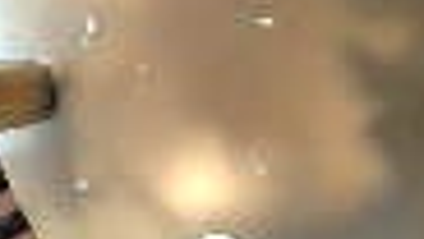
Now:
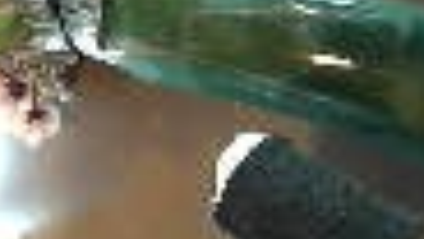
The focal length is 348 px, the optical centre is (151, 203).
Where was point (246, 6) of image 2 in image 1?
out of view
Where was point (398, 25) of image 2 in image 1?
out of view
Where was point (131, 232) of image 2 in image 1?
out of view
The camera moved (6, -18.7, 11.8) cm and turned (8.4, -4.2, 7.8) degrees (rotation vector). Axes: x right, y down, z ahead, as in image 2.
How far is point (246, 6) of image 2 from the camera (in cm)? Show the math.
In image 1: out of view, so can't triangulate
Depth by eye ≈ 7.3 cm
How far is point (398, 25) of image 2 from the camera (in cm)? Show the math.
In image 1: out of view, so can't triangulate
Depth by eye ≈ 6.1 cm
